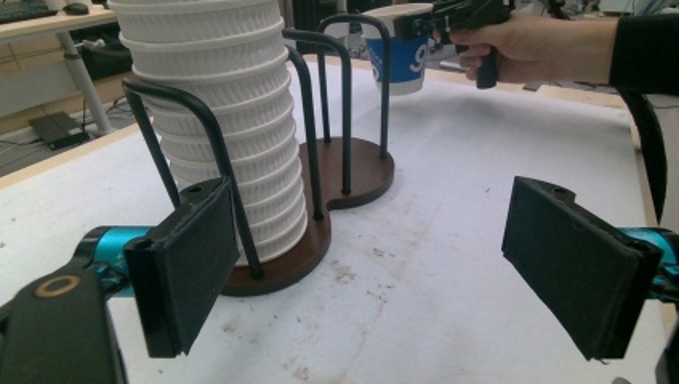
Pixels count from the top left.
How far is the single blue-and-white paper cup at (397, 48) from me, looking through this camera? 15.3 inches
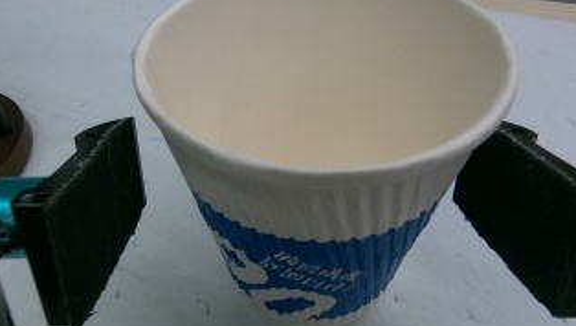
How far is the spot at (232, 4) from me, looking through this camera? 3.7 inches
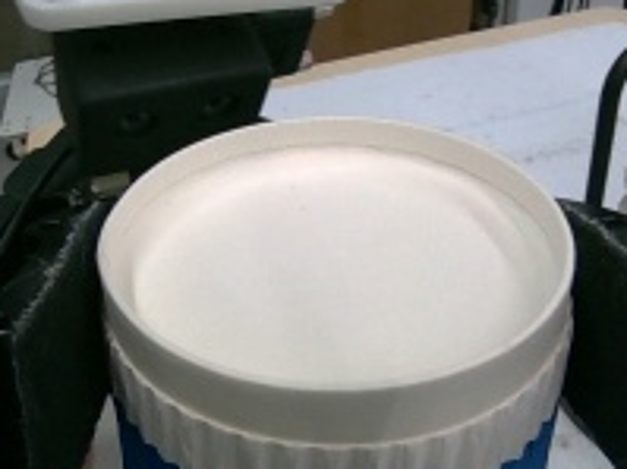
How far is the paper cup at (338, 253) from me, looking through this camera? 3.7 inches
